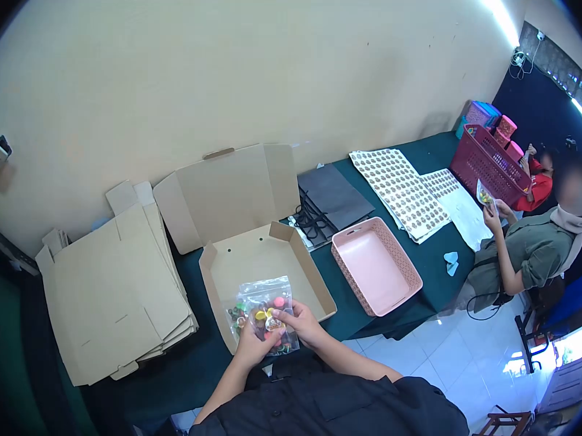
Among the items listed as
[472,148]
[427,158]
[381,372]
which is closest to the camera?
[381,372]

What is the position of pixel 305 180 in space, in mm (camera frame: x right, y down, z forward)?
(58, -154, 919)

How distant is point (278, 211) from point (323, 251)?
0.743 feet

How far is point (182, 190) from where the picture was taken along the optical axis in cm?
64.7

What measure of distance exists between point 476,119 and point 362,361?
1.959m

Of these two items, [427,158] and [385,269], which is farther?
[427,158]

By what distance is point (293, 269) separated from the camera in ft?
2.492

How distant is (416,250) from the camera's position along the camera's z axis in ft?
2.588

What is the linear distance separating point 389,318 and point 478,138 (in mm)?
1417

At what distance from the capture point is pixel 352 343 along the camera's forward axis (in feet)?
4.221

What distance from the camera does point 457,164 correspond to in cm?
108.2

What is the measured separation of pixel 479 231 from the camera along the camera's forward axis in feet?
2.881

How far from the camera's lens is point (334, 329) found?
0.633 m

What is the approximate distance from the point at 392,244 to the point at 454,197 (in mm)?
631

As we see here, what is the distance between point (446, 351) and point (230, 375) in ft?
6.344

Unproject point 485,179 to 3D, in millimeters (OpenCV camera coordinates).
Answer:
(1138, -232, 916)

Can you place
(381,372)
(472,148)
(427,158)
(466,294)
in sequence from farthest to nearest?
(427,158) > (472,148) > (466,294) > (381,372)

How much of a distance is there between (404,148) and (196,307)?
1357 mm

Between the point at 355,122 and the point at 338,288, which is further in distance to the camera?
the point at 355,122

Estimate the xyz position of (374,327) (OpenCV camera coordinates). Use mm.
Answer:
(300, 394, 695)

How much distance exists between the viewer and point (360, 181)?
96.9 cm

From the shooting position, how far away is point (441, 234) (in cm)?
84.5

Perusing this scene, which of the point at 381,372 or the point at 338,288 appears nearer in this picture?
the point at 381,372
